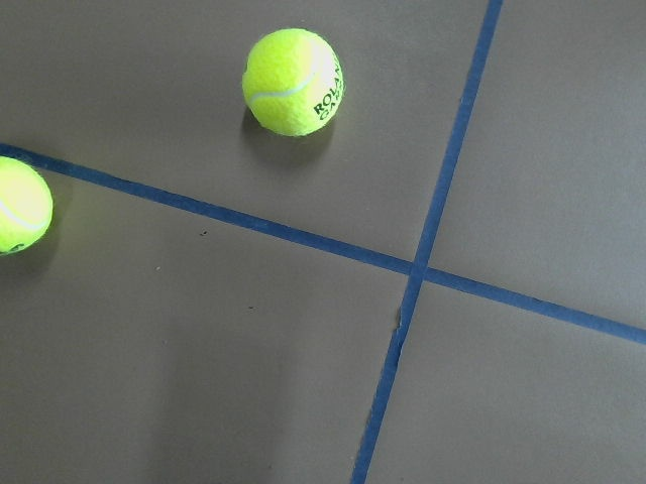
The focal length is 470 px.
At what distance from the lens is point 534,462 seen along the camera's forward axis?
33.5 cm

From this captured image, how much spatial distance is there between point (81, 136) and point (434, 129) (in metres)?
0.265

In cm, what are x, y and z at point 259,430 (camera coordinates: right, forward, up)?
(-4.7, 33.9, -13.8)

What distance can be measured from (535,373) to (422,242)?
125 mm

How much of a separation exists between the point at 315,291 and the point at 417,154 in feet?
0.416

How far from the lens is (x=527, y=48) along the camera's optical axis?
13.78 inches

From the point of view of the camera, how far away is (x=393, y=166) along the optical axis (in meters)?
0.347

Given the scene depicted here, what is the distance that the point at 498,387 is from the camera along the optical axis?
33.8 centimetres

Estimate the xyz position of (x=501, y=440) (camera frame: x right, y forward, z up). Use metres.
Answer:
(0.127, 0.336, -0.144)

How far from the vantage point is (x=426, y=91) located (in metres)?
0.349

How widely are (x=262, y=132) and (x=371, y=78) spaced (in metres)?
0.091

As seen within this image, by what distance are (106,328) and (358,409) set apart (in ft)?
0.637

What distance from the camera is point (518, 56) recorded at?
350 millimetres

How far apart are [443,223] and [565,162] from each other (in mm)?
101

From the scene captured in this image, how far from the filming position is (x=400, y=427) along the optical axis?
0.337 meters

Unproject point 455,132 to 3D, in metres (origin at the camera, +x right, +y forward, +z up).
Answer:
(0.098, 0.347, 0.080)

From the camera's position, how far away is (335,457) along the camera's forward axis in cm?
33.7

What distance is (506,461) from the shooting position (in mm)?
335
